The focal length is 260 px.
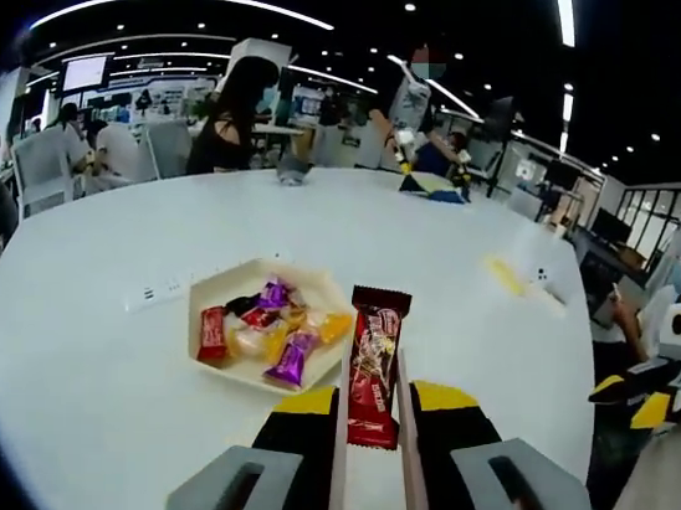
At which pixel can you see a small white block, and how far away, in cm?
(157, 293), 30.9 cm

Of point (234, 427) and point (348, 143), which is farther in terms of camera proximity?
point (348, 143)

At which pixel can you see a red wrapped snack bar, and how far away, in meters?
(375, 362), 0.128 meters

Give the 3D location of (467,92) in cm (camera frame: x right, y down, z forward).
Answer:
(262.1, -356.0, 439.3)

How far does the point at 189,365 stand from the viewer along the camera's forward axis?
9.22 inches

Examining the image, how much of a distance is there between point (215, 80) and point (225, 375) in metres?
6.36

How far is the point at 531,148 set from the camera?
429.6cm

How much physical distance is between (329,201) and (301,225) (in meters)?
0.21

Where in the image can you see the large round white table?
(113, 429)

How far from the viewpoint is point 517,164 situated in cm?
457.6

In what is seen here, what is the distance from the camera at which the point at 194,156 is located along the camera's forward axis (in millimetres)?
836

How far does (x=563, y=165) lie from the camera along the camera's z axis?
2.50 metres

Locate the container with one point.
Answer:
[216,365]

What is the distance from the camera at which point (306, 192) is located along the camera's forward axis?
31.33 inches

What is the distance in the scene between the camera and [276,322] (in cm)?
30.2

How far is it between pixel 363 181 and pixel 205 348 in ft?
3.13

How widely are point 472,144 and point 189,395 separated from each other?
6.12 meters

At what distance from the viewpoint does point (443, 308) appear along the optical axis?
16.17 inches

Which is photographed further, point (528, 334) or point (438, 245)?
point (438, 245)

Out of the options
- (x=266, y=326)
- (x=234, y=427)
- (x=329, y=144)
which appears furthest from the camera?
(x=329, y=144)

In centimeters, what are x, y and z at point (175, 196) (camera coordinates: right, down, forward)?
(-45.3, -16.0, 60.7)
